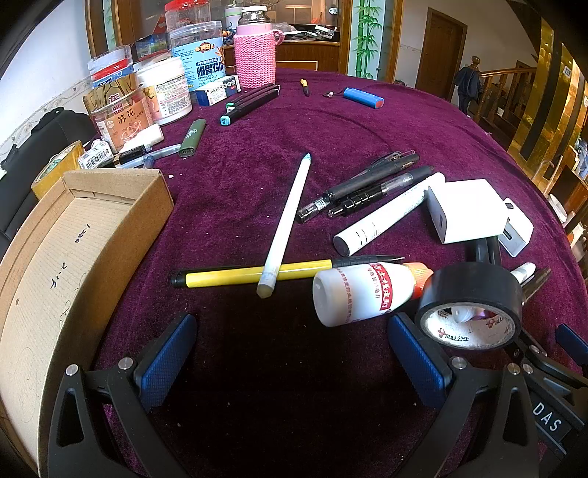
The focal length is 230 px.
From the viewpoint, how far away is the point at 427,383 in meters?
0.063

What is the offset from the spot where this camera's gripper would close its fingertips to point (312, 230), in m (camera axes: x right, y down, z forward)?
(0.013, -0.046, 0.017)

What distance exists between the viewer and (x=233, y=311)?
0.376 feet

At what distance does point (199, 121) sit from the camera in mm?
241

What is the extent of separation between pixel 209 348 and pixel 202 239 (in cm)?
7.2

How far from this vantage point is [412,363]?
0.078 metres

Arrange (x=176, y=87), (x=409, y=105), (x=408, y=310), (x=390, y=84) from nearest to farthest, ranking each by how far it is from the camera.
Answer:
(x=408, y=310) → (x=176, y=87) → (x=409, y=105) → (x=390, y=84)

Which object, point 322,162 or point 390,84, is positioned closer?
point 322,162

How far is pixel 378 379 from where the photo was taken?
3.64 inches

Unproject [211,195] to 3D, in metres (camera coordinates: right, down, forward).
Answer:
(-0.065, -0.041, 0.168)

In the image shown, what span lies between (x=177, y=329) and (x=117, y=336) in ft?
0.185

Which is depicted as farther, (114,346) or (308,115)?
(308,115)

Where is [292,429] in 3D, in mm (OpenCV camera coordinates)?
(0, 84, 79)

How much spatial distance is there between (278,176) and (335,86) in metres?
0.345

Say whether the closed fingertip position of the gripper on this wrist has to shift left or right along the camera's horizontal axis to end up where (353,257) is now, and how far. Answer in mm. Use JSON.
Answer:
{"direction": "right", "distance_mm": 35}

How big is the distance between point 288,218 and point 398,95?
0.470 meters

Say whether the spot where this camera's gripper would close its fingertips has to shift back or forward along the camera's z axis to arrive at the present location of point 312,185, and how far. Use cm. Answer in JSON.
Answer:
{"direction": "forward", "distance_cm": 4.4}

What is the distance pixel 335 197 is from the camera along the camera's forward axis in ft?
0.490

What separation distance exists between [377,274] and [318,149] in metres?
0.158

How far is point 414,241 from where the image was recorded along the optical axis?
14.3 centimetres

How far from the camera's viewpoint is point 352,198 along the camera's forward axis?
153 millimetres

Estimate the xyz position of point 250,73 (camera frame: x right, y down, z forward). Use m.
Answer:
(-0.079, -0.325, 0.325)

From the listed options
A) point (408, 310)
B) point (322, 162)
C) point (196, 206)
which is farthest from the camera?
point (322, 162)

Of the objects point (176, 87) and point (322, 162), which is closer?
point (322, 162)

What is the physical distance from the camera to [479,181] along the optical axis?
12.8 centimetres

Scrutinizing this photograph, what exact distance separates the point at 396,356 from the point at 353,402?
0.108 ft

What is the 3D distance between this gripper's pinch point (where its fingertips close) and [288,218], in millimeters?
53
